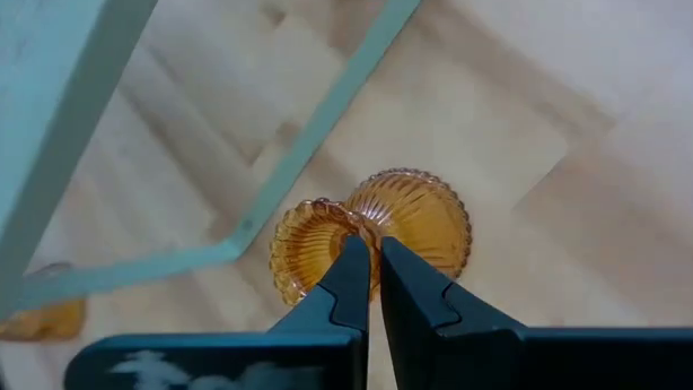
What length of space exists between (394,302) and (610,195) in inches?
4.80

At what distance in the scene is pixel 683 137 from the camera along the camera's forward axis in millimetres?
142

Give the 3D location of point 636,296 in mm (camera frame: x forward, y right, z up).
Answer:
(151, 120, -42)

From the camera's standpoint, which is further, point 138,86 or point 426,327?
point 138,86

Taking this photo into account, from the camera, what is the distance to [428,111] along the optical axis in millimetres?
182

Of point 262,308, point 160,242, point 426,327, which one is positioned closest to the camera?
point 426,327

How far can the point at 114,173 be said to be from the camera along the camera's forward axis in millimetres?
268

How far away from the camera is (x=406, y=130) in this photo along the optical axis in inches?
7.33

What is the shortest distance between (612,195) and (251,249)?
0.187 meters

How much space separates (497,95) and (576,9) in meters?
0.045

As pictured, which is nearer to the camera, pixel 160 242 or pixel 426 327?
pixel 426 327

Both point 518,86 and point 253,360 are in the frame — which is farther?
point 518,86

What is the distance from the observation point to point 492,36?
0.168 meters

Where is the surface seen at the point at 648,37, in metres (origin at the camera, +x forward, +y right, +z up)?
(0.144, 0.119, 0.062)

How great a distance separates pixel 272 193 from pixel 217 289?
7.5cm

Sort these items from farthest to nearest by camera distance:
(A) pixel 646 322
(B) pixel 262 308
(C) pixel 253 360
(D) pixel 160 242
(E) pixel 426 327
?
(D) pixel 160 242 > (B) pixel 262 308 > (A) pixel 646 322 > (E) pixel 426 327 > (C) pixel 253 360

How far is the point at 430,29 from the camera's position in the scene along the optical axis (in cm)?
18.0

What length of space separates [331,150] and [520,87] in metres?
0.098

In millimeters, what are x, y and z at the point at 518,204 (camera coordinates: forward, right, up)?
(166, 78, -4)

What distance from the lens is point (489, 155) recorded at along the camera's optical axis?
0.171 m

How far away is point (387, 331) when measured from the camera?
0.093 m

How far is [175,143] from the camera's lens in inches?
9.65
